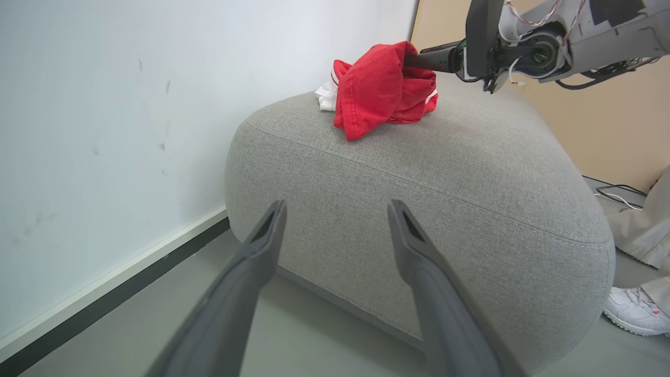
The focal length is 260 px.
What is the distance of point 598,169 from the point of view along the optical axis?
1.201 meters

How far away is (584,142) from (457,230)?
4.693 ft

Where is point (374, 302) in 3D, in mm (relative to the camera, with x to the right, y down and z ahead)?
(55, 151, 368)

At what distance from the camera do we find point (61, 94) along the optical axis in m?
0.281

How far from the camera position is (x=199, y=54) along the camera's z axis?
0.417 m

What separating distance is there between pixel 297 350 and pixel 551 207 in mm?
423

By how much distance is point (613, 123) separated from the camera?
1095 millimetres

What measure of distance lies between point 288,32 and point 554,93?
4.199 feet

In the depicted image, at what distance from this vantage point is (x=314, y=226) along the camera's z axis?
13.98 inches

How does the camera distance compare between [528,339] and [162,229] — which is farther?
[162,229]

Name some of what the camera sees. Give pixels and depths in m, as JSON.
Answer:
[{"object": "red garment", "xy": [384, 86], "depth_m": 0.318}, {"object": "seat", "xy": [419, 172], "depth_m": 0.306}]

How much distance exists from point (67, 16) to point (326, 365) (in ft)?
1.928

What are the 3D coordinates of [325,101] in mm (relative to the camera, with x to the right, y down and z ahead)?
(-18, -153, 392)

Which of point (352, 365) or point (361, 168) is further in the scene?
point (352, 365)

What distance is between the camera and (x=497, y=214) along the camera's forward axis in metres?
0.276

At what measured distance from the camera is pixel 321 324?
1.536 ft

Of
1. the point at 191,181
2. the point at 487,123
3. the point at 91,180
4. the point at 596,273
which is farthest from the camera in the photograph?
the point at 191,181

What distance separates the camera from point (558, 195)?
0.283 meters
